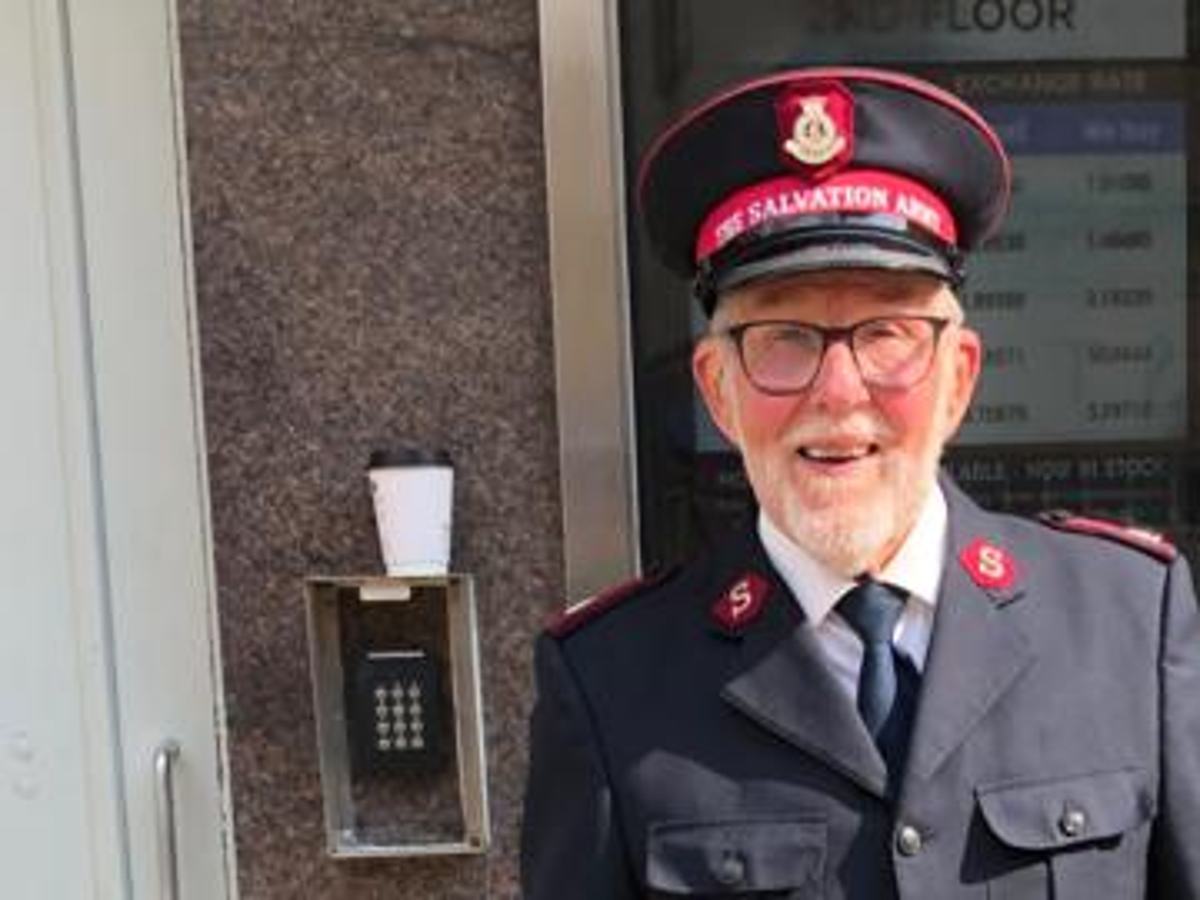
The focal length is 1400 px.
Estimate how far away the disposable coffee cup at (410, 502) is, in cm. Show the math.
Edge pixels: (410, 444), (410, 576)
Actual size ≈ 21.5 cm
Apparent size = 576 - 444 = 132 px
Depth = focal length × actual size / apparent size = 1400 × 21.5 / 132 = 228.0 cm
